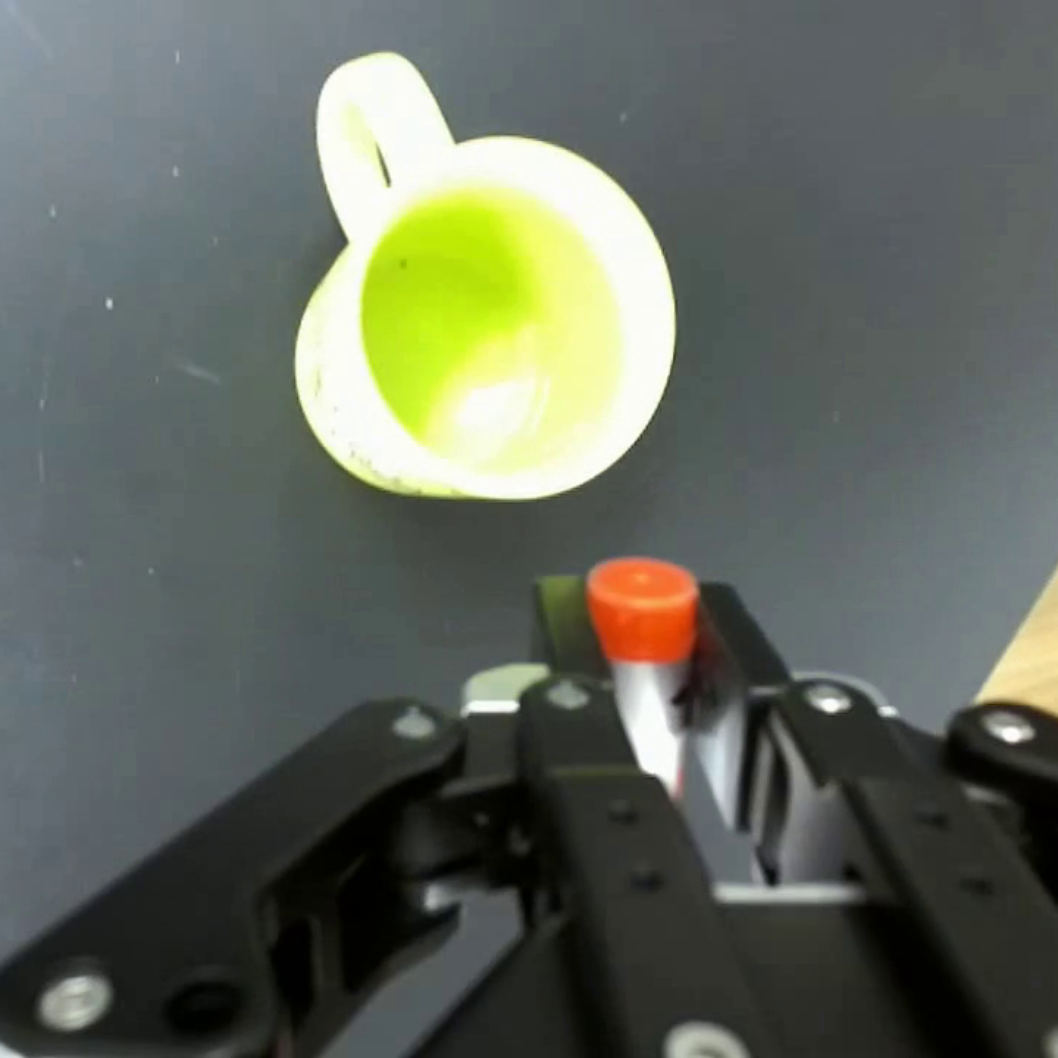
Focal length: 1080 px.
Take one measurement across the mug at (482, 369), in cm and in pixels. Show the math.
Real size ≈ 8.4 cm
Opposite edges: (471, 496), (503, 136)
Apparent size = √((503 − 471)² + (496 − 136)²) = 361 px
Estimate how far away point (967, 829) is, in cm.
9.6
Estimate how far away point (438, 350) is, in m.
0.34
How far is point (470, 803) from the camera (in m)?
0.12
